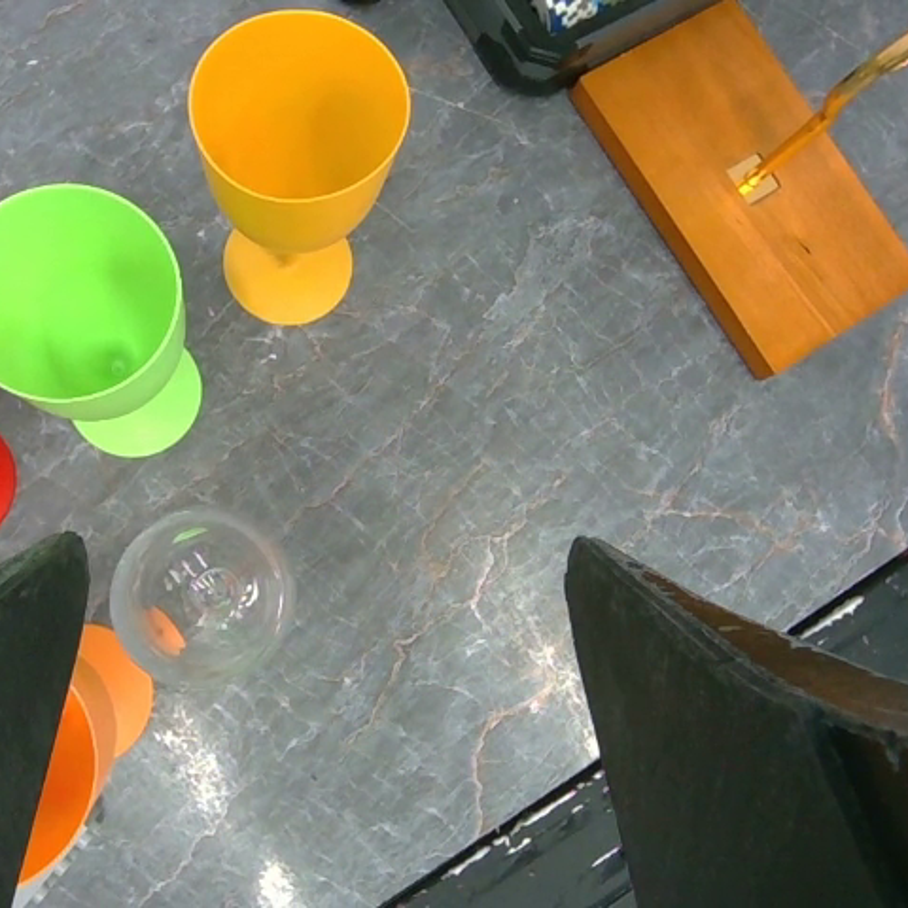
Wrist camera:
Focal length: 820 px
Query: To hold on to the green cup with a single half-width crop, which side should I cut away, right or left?
Options: left | right
Result: right
Query: Relative to the gripper, which way, left or right in the camera view, is the green cup's sideways misalignment?
Options: right | left
Result: left
